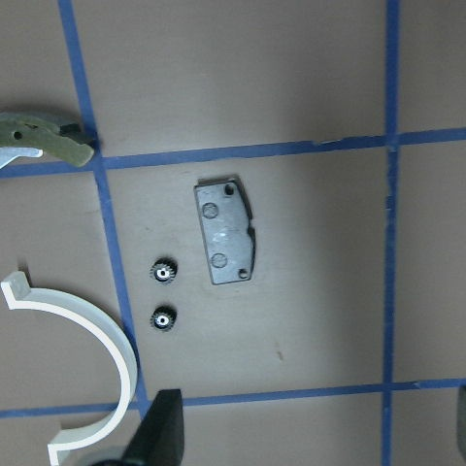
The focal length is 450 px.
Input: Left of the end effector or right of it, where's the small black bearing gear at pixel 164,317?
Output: Left
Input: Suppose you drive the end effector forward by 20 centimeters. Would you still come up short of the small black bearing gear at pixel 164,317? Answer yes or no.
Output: Yes
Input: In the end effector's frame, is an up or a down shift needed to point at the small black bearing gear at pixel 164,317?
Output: Down
